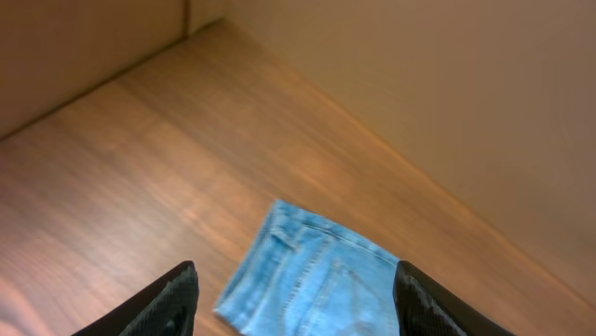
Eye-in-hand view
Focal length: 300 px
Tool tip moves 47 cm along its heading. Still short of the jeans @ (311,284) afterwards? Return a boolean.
false

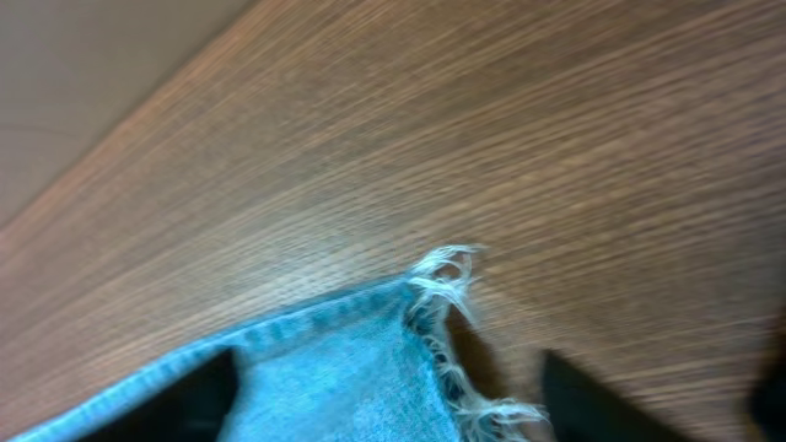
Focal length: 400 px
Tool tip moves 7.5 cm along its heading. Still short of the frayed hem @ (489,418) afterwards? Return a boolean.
false

